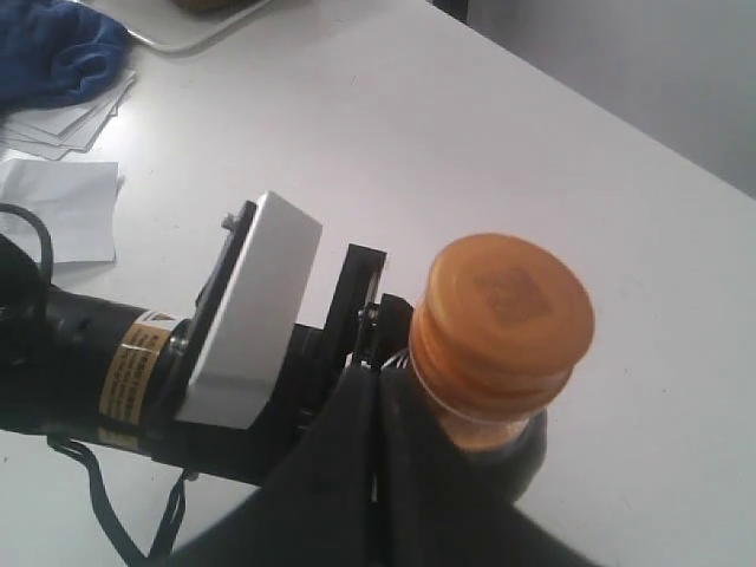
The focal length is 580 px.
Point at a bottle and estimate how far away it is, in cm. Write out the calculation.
Position in the image: (502, 319)
Edge pixels: (415, 311), (566, 382)
Span in the image = √((566 - 415)² + (382 - 311)²) = 167 px
Physical span ≈ 3.9 cm
Depth = focal length × physical span / span in the image = 580 × 3.9 / 167 = 13.5 cm
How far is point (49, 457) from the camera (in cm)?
37.6
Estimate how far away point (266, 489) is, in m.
0.074
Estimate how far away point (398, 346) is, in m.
0.250
